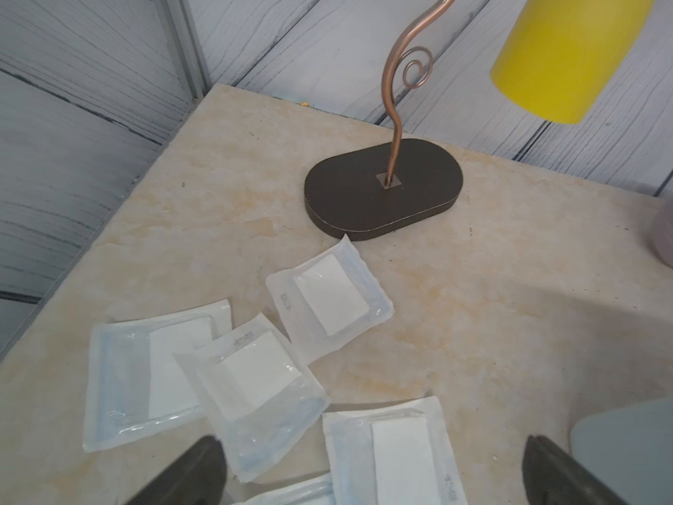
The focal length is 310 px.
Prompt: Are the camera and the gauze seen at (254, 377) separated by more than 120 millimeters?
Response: yes

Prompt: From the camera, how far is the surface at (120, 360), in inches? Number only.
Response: 10.6

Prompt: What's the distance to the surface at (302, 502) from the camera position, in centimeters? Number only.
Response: 22.6

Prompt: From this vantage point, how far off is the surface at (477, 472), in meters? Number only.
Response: 0.243

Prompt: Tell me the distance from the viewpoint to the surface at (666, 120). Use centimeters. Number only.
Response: 38.9

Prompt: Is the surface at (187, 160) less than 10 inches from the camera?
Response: no

